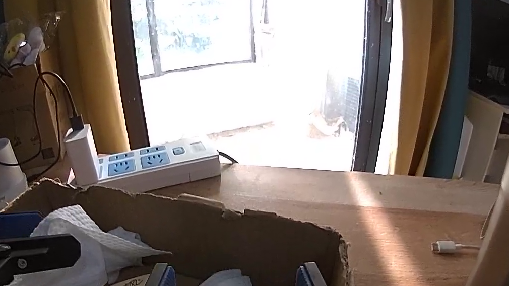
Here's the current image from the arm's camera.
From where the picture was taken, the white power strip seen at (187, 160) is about 36.1 cm away.
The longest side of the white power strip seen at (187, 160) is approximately 14.5 cm.
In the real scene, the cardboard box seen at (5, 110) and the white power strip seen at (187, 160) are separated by 29.9 cm, point to point.
